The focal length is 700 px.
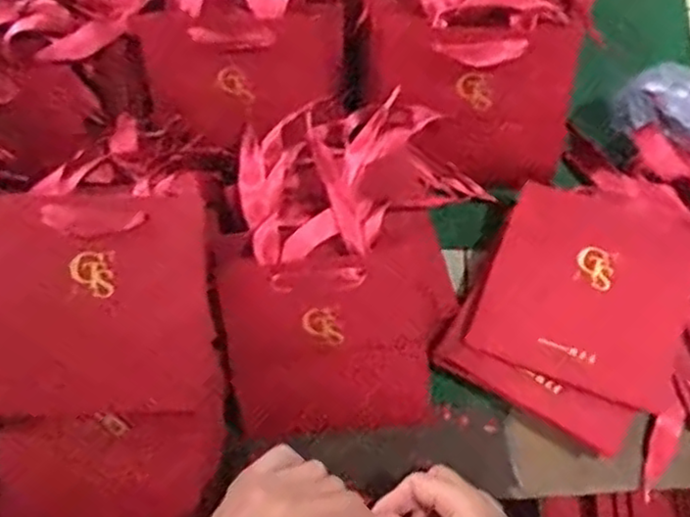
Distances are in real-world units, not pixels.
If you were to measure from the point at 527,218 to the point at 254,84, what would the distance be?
0.233m

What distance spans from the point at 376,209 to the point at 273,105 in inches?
5.00

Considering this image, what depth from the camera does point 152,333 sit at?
1.566 feet

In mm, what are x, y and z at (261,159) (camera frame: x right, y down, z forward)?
(-62, -73, 516)

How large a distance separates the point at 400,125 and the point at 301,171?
3.15 inches

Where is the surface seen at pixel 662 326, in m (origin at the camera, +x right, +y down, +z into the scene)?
(0.224, 0.048, 0.486)

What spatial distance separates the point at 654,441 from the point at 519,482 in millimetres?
100

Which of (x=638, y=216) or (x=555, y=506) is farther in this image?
(x=555, y=506)

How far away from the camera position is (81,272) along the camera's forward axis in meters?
0.452

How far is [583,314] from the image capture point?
49.4 cm

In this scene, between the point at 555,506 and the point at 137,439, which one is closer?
the point at 137,439

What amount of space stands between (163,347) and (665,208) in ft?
1.252

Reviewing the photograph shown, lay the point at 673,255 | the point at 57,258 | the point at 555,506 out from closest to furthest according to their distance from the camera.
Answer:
the point at 57,258, the point at 673,255, the point at 555,506

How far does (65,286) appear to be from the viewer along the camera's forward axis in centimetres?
45.7

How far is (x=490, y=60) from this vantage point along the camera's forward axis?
0.493 meters

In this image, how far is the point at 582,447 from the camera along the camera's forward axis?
501 mm

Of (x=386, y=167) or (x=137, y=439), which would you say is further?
(x=386, y=167)

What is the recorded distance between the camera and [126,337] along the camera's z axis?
1.548 feet

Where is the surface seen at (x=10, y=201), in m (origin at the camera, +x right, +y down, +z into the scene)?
(-0.218, -0.037, 0.460)

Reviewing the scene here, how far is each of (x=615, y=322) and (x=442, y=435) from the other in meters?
0.150

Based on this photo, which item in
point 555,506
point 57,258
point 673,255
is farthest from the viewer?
point 555,506

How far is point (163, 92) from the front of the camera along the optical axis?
0.547 meters

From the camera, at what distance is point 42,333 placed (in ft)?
1.491
